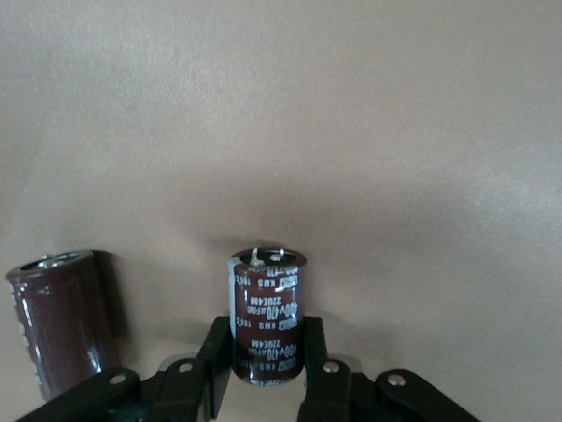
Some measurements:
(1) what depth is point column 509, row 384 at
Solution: Looks like 16.9cm.
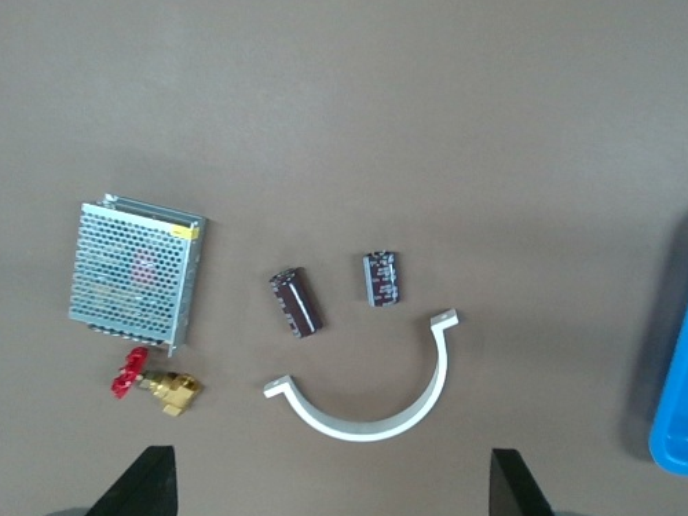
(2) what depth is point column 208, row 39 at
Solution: Looks like 48.1cm.
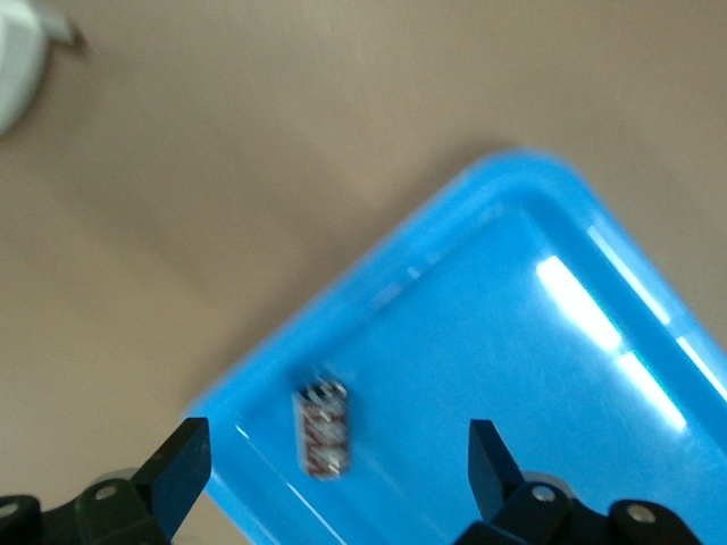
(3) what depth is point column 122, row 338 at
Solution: Looks like 28.0cm.
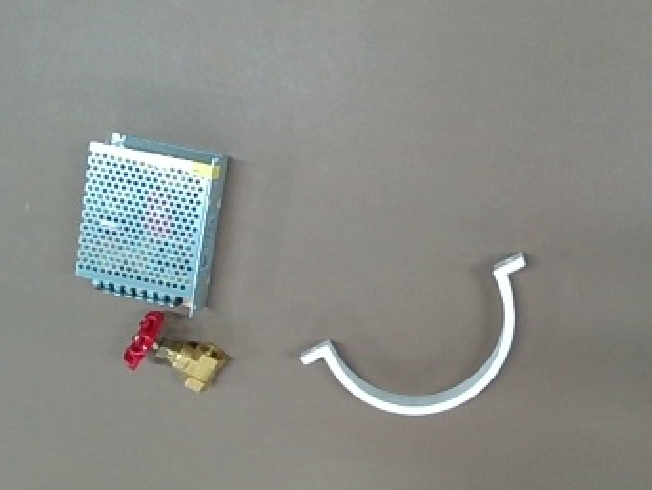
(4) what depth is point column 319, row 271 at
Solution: Looks like 61.9cm.
